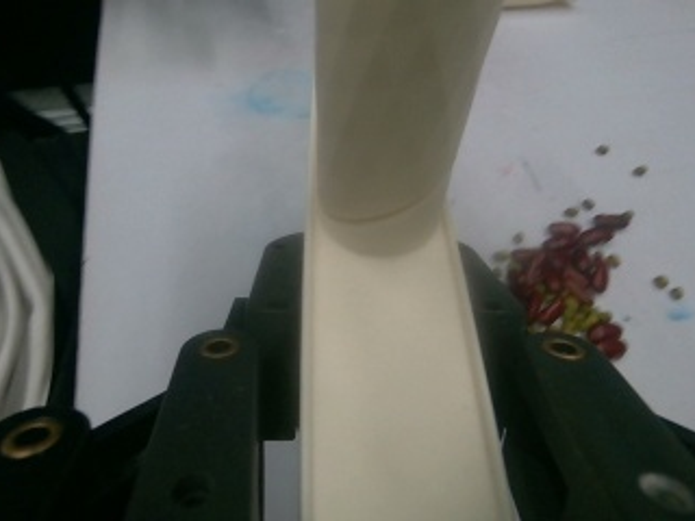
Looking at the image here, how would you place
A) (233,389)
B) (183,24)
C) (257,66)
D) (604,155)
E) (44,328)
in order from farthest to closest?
1. (183,24)
2. (257,66)
3. (604,155)
4. (44,328)
5. (233,389)

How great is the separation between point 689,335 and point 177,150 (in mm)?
235

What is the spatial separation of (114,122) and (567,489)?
9.97 inches

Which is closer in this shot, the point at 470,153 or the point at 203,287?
the point at 203,287

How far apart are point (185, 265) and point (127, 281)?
2.3 cm

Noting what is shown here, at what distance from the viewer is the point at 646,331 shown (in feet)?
0.609

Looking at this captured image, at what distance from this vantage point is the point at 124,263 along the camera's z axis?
7.35 inches

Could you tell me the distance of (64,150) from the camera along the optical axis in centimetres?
28.7

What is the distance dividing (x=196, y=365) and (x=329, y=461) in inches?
0.91

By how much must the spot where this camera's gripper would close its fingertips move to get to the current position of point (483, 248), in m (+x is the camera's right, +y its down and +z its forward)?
(0.054, -0.012, 0.091)

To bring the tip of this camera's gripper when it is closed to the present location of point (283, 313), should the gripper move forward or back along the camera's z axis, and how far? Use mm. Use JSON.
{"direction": "back", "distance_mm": 31}

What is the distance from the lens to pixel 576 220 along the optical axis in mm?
219

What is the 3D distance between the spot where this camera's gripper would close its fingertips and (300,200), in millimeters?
109

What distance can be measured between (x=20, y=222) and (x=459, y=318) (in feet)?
0.853

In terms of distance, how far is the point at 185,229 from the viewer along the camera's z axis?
0.199m

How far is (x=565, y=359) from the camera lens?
7.1cm

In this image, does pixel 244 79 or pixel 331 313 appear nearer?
pixel 331 313

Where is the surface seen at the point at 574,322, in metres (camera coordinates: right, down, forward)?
(0.087, 0.024, 0.185)

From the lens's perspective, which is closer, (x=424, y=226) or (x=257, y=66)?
(x=424, y=226)

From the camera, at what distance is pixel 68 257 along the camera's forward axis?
242mm

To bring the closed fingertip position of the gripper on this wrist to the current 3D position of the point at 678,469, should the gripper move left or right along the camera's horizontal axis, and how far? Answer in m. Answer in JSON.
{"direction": "right", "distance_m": 0.032}

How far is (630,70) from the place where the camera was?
0.987 feet

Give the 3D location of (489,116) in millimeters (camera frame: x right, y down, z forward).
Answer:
(78, -79, 262)

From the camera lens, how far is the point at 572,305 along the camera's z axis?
0.189 meters

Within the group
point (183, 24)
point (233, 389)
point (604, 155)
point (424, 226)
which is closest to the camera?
point (233, 389)

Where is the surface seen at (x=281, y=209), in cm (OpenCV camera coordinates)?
(-3.0, -2.3, 21.0)

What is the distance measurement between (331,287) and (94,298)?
5.20 inches
